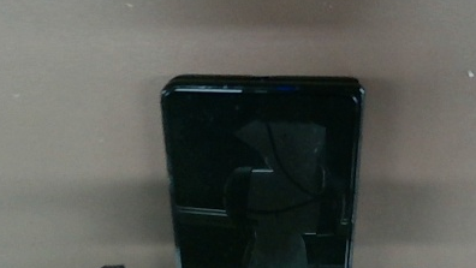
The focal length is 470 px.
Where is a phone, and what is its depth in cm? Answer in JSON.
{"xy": [265, 148], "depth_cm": 16.7}
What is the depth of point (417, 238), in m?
0.197
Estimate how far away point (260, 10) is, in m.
0.159
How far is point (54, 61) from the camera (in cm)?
16.5
